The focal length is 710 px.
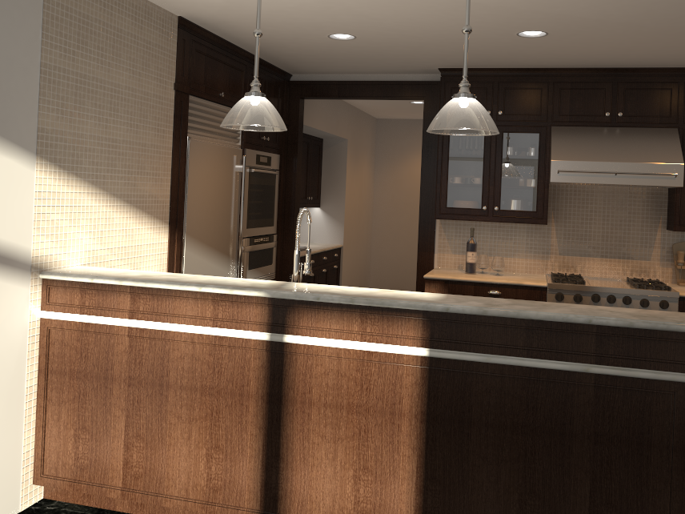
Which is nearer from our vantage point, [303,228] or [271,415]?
[271,415]

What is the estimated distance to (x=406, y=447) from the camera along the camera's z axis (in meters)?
2.96

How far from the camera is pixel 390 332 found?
2.94m

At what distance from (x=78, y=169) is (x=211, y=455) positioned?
5.06 feet

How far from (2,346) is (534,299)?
12.2 feet

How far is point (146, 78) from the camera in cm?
405

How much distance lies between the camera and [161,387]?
3.23 metres

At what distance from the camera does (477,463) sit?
2.89 metres

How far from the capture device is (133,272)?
3.45 m

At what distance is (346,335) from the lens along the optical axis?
298 cm

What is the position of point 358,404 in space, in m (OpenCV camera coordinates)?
(0.07, 0.61, 3.00)

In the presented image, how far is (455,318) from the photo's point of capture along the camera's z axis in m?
2.86

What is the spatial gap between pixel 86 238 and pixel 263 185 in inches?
95.9

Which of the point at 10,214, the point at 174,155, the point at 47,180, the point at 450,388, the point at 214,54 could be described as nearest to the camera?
the point at 450,388

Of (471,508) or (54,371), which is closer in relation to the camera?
(471,508)

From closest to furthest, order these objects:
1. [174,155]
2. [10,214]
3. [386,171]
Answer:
[10,214] < [174,155] < [386,171]

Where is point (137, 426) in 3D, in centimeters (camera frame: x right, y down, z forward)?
(-92, 76, 328)

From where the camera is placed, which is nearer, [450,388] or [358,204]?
[450,388]

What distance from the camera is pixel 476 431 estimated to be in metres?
2.88

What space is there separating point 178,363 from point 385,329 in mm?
954

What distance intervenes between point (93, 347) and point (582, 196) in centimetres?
412

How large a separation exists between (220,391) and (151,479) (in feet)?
1.75

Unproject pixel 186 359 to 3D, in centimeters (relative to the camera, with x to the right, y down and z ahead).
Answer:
(-69, 45, 319)
